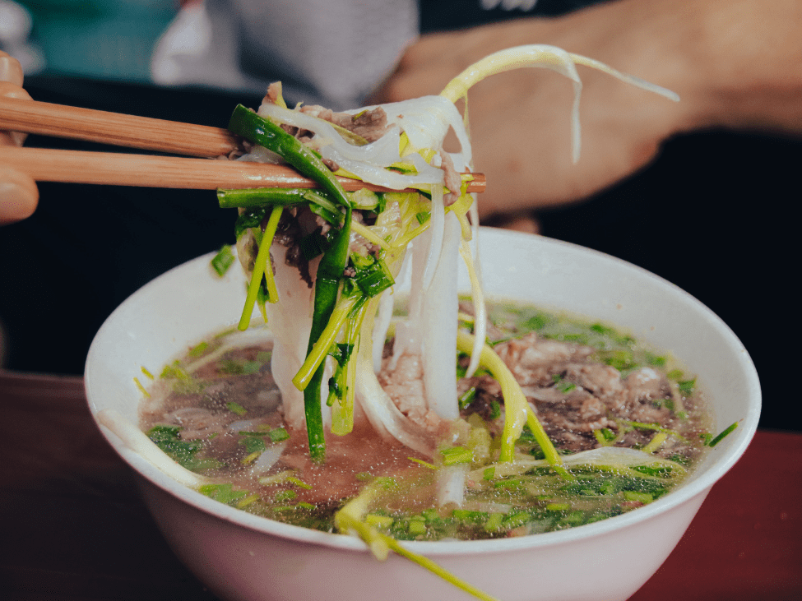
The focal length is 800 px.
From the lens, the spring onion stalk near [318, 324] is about 0.216m away.
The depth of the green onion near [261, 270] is 0.210m.
